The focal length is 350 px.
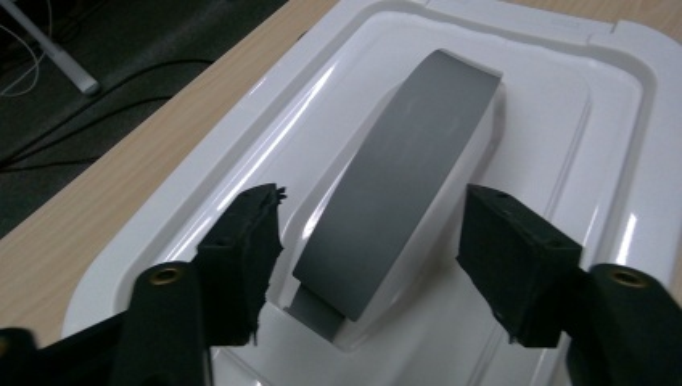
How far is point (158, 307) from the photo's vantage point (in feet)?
0.204

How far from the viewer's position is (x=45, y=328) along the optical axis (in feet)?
0.872

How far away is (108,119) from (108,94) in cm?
15.4

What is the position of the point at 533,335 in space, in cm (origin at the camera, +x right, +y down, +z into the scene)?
(4.2, 3.1, 7.7)

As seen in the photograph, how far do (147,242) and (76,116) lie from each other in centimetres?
150.4

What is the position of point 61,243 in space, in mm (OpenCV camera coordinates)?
(-244, 44, 303)

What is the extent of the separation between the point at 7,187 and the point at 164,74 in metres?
0.685

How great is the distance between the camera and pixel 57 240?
0.306 m

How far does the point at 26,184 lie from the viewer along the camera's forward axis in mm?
1229

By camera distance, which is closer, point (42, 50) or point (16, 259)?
point (16, 259)

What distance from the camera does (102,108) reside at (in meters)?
1.377

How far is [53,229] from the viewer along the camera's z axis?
0.312 metres

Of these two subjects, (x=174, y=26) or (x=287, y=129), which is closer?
(x=287, y=129)

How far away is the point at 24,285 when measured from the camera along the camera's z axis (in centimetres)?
28.7

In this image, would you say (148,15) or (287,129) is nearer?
(287,129)

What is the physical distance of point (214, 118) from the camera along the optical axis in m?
0.353

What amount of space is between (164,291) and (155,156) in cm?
31.4
